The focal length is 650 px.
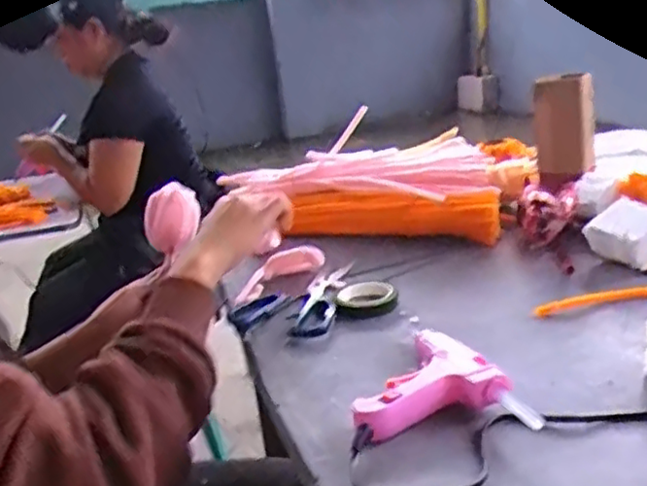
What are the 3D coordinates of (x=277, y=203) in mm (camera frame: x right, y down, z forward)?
(-47, -40, 665)

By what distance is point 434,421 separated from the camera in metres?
0.44

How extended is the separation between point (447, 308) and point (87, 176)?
41.08 inches

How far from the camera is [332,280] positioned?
2.237 feet

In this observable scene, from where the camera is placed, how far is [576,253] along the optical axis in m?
0.68

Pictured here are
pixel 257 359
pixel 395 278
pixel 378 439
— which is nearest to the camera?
pixel 378 439

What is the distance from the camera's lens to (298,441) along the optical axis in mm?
439

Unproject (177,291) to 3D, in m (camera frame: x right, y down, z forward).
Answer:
(-0.136, 0.045, 0.606)

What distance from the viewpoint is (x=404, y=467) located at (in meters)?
0.40

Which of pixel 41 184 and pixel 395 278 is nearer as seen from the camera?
pixel 395 278

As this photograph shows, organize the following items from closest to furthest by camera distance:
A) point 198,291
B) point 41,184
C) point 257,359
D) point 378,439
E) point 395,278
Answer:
1. point 378,439
2. point 257,359
3. point 198,291
4. point 395,278
5. point 41,184

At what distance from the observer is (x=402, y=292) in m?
0.65

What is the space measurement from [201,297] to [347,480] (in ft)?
0.93

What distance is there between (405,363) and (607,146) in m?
0.74

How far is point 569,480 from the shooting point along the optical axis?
370 millimetres

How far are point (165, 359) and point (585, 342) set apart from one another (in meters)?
0.34

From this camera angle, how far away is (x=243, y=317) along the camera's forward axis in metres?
0.61

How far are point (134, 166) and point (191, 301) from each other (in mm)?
897

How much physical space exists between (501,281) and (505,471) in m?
0.32

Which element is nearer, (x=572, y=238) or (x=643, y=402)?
(x=643, y=402)

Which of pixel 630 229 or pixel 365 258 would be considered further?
pixel 365 258

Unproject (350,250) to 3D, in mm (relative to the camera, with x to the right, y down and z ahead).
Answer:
(30, 8, 738)

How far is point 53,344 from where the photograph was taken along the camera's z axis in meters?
0.73
